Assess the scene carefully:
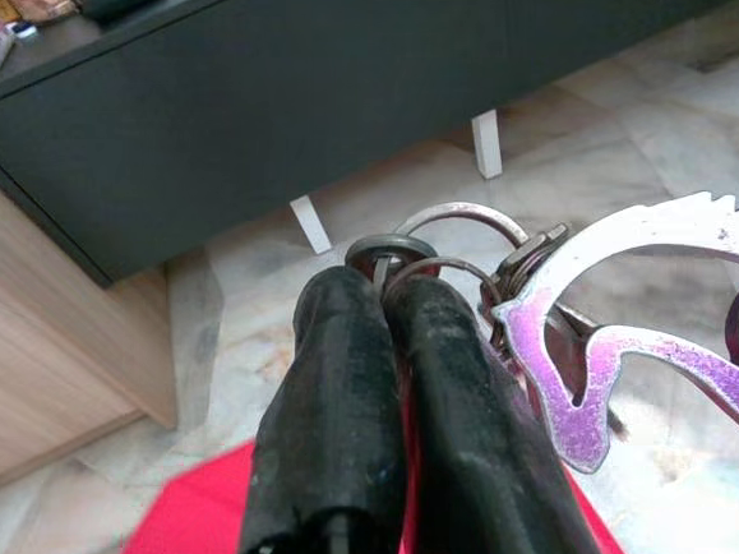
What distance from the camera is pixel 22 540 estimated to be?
2.760 feet

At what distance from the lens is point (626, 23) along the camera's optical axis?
0.878 metres

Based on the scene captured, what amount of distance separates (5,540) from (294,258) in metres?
0.711

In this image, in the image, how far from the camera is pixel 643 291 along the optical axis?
32.54 inches

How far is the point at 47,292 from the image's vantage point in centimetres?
72.2

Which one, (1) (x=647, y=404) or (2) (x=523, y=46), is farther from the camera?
(2) (x=523, y=46)

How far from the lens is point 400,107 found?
85.6cm

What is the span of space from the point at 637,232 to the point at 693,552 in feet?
2.242

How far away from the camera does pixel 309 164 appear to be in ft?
2.838

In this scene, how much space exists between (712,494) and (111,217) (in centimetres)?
92.2

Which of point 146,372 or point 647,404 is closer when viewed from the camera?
point 647,404

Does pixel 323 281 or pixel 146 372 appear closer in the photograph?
pixel 323 281

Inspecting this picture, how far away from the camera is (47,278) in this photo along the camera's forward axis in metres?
0.737

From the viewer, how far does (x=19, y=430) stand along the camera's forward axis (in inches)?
31.01

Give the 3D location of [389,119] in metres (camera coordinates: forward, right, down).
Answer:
(0.863, 0.034, -0.267)

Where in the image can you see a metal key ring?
(452,218)

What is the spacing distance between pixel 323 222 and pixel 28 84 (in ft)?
2.081

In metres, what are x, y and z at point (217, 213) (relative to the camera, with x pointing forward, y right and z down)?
(0.864, -0.259, -0.107)
